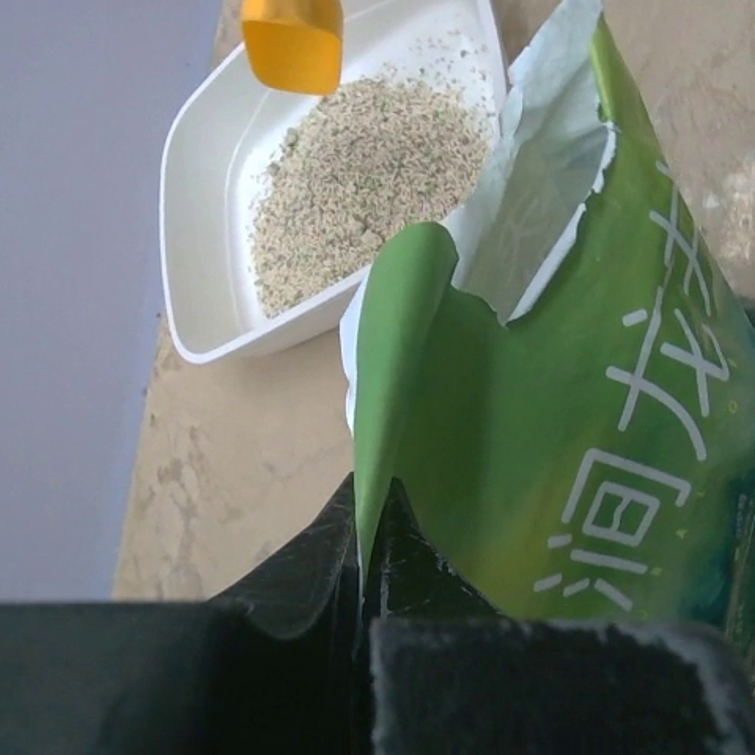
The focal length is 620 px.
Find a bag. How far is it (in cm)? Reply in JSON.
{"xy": [611, 433], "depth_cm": 16.5}
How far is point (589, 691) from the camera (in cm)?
3.1
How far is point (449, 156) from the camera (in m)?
0.470
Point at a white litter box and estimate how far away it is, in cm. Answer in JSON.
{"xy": [230, 126], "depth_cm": 60.2}
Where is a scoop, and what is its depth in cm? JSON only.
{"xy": [293, 38], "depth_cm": 34.2}
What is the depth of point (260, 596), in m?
0.074
